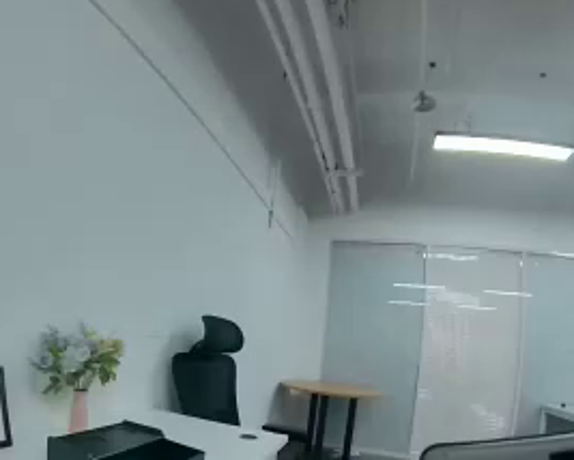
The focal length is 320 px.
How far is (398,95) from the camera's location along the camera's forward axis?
3129 mm

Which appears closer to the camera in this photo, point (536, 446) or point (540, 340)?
point (536, 446)

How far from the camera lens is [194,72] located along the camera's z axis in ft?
5.409

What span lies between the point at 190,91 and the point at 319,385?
2.439 meters

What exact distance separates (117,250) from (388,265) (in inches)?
122.93

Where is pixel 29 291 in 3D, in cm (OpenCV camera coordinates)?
(-69.0, 12.0, 72.0)

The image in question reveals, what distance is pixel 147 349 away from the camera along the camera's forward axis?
1158 mm

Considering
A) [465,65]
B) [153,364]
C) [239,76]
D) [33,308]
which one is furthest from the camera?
[465,65]

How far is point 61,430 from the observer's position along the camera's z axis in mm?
693

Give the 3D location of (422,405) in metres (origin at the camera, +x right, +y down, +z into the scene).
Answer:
(1.491, 1.759, 2.983)

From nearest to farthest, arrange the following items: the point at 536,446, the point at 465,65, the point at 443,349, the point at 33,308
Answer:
the point at 536,446, the point at 33,308, the point at 465,65, the point at 443,349

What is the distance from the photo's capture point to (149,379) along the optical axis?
113.7 cm

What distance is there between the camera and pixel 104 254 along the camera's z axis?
1013 mm

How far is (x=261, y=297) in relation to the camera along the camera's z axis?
241.1 cm

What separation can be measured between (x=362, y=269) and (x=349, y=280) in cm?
19.1

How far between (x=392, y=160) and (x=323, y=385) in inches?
108.89

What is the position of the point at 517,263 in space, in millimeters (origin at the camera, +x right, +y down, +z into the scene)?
(2570, 222, 3331)

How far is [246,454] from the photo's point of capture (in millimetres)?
738

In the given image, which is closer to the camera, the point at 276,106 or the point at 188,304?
the point at 188,304

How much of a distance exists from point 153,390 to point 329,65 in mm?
2024

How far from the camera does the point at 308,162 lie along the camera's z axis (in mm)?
3739

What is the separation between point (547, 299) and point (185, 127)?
383.7cm

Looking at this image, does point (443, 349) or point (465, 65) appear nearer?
point (465, 65)
